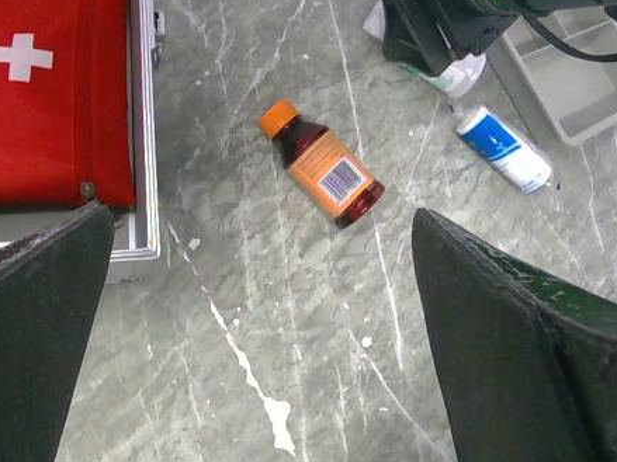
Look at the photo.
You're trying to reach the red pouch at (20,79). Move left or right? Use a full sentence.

In the photo, the red pouch at (20,79) is found to the left of the gripper.

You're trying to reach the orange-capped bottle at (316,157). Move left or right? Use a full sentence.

In the photo, the orange-capped bottle at (316,157) is found to the right of the gripper.

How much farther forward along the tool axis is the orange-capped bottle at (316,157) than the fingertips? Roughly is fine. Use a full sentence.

Ignoring sideways offset, the orange-capped bottle at (316,157) is ahead of the fingertips along the gripper's pointing direction by 16 cm.

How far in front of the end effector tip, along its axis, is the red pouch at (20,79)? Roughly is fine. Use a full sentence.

The forward distance from the fingertips along the gripper's pointing direction to the red pouch at (20,79) is 17 cm.

